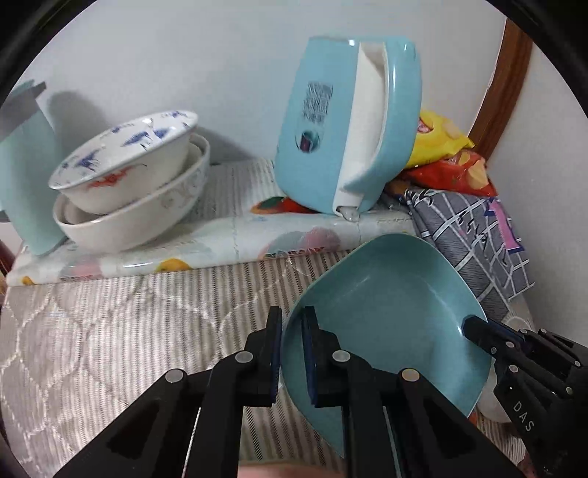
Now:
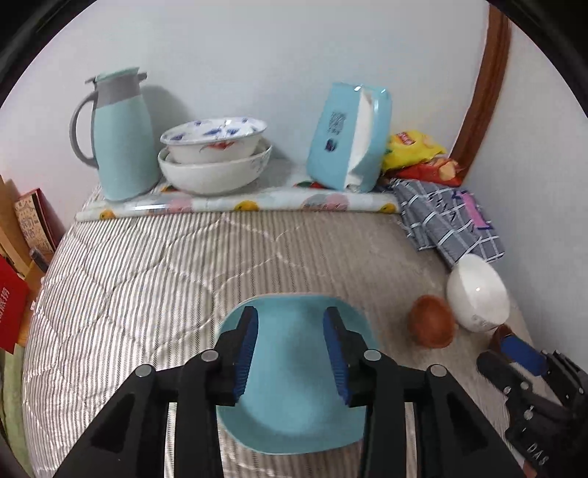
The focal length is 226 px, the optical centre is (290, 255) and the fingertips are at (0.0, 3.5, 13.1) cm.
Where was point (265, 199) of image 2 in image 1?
[198, 253]
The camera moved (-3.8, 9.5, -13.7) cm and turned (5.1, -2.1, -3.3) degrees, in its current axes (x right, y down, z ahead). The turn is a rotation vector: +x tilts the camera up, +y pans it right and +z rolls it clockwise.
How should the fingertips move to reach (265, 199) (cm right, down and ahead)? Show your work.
Same point in image 1: (198, 253)
Lens distortion: small
With the camera's turn undone = (198, 253) rotated by (-5.1, 2.1, 3.3) degrees = (207, 268)
Parallax in y = 268 - 199 = 69 px
Pixels from centre = 268 - 255 = 13 px
Depth = (focal length × move down - pixels from centre × move ahead) / parallax = (226 × 9.5 - 13 × (-13.7)) / 69 = (2147 - (-178.1)) / 69 = 2325.1 / 69 = 33.7 cm
Right of the camera ≈ -3.8 cm
Down from the camera ≈ -8.7 cm
From the fingertips = (right, down, depth) - fingertips = (-3.8, -8.7, 33.7) - (0.0, 3.5, 13.1) = (-3.8, -12.2, 20.6) cm
If I closed now, would that point be between the fingertips? no
